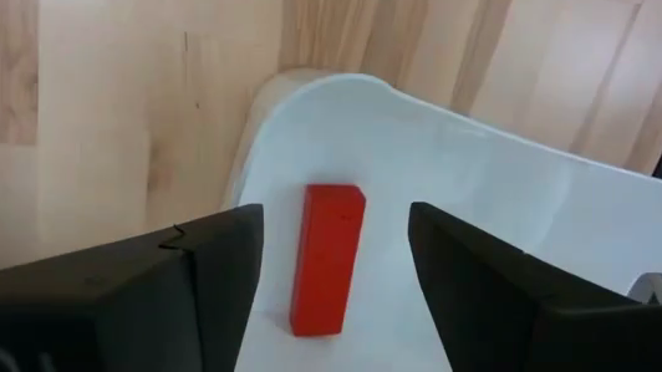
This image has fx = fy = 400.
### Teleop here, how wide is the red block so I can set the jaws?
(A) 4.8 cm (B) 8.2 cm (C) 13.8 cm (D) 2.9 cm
(D)

